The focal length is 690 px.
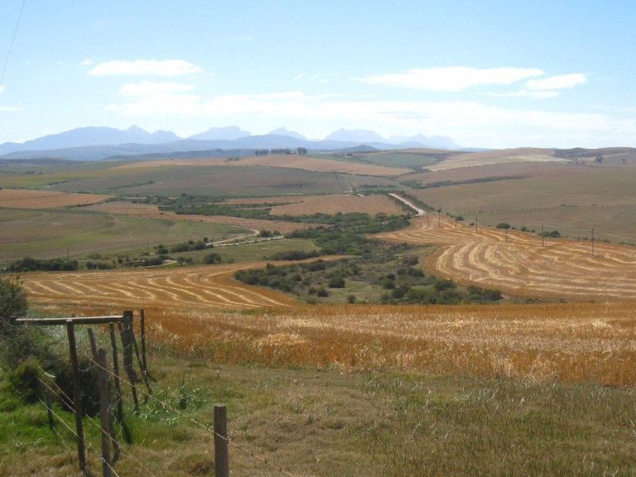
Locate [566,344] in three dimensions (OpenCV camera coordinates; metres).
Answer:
(5.95, 2.53, 16.36)

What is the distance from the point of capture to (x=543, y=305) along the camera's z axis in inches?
1365

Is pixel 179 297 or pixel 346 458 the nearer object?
pixel 346 458

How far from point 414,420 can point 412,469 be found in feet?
5.85

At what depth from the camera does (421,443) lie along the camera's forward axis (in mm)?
8307

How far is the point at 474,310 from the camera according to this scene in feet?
101

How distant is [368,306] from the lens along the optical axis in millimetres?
34123

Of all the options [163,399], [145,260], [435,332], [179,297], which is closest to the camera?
[163,399]

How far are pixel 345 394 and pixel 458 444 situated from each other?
2.84 meters

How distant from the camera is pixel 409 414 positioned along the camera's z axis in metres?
9.47

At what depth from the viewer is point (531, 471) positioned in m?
7.27

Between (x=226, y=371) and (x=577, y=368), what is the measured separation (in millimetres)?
6718

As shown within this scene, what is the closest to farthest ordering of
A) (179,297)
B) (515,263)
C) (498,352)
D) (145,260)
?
1. (498,352)
2. (179,297)
3. (515,263)
4. (145,260)

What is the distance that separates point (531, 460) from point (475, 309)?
82.5 ft

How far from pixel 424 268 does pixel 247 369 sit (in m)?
51.6

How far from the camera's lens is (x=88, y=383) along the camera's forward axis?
992 cm

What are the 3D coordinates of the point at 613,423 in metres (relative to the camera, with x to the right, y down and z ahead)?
(3.83, 2.40, 8.86)

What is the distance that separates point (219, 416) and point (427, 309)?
2729 cm

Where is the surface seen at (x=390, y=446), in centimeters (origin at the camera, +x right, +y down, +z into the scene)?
(87, 250, 829)

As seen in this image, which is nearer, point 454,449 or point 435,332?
point 454,449

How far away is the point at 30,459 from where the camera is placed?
8350 millimetres

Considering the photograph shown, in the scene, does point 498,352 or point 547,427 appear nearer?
point 547,427

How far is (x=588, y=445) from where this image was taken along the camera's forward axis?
7.98 metres
